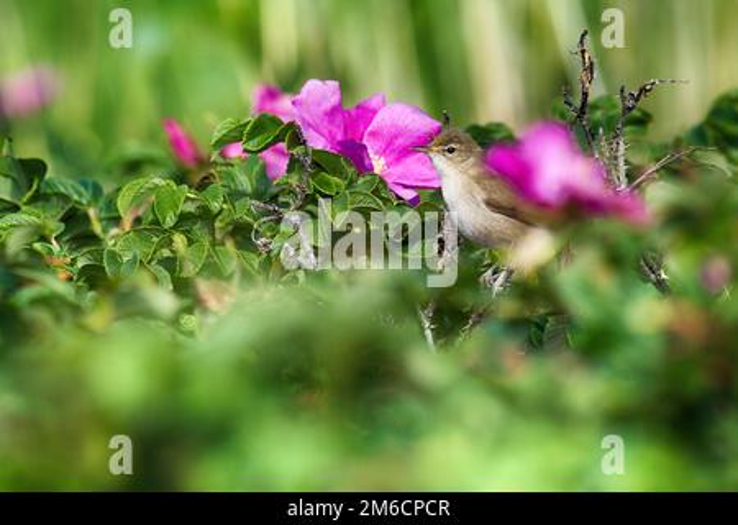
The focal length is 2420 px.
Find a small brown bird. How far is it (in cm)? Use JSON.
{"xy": [478, 192], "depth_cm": 146.7}
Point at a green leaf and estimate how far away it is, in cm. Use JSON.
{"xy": [136, 194], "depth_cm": 120.0}
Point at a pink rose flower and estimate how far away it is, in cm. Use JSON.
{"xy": [561, 174], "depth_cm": 98.5}
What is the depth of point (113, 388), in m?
0.876
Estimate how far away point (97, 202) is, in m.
1.310
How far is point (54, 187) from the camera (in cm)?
129.8
